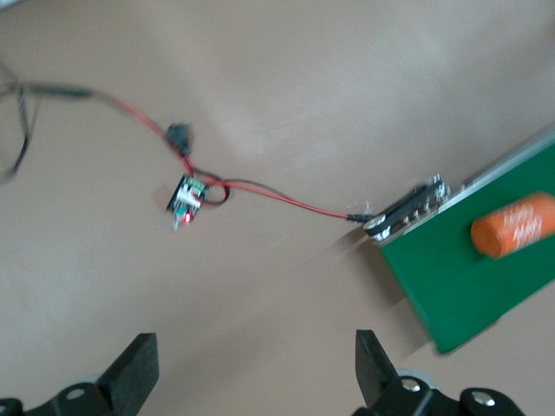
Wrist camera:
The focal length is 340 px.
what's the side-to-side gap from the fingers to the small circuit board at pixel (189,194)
left: 10.1 cm

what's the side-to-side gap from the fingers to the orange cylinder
right: 28.6 cm

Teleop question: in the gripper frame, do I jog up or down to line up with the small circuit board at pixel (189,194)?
up

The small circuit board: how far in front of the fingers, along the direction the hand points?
25.2 cm

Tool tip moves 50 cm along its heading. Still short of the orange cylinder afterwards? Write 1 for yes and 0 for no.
0

